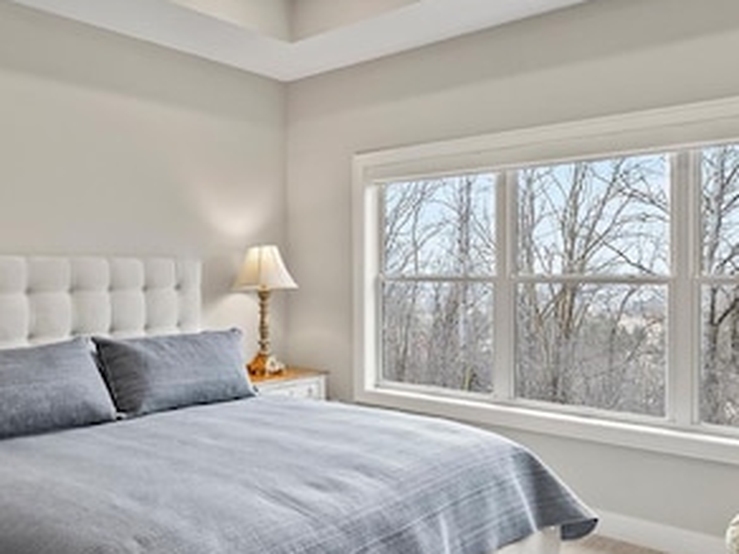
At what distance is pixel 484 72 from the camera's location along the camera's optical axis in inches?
162

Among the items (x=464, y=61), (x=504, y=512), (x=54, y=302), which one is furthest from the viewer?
(x=464, y=61)

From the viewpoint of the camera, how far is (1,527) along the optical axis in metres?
1.70

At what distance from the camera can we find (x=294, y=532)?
179cm

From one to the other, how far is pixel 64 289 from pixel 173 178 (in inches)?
42.0

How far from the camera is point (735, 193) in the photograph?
3.59 m

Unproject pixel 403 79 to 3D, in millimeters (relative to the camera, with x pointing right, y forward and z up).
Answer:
(180, 4424, 1215)

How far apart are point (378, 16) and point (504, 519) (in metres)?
2.55

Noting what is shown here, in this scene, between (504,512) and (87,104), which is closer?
(504,512)

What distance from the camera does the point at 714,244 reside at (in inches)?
143

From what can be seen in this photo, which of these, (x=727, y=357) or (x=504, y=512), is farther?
(x=727, y=357)

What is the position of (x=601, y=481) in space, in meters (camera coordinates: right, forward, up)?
(1.14, 3.81, -1.04)

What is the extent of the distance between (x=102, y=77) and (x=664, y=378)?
131 inches

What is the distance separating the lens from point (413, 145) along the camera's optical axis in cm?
436

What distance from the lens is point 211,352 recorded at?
11.4 ft

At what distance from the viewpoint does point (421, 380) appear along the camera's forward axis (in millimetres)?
4598

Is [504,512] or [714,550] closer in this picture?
[504,512]

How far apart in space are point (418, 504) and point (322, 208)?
9.55 feet

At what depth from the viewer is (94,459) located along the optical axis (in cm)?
225

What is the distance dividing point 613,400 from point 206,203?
2.58 metres

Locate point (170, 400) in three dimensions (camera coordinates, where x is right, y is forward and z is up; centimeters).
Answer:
(-93, 315, -57)

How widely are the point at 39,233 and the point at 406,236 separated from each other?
229 centimetres

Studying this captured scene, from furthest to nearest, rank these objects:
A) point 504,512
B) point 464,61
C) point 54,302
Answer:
point 464,61 > point 54,302 > point 504,512
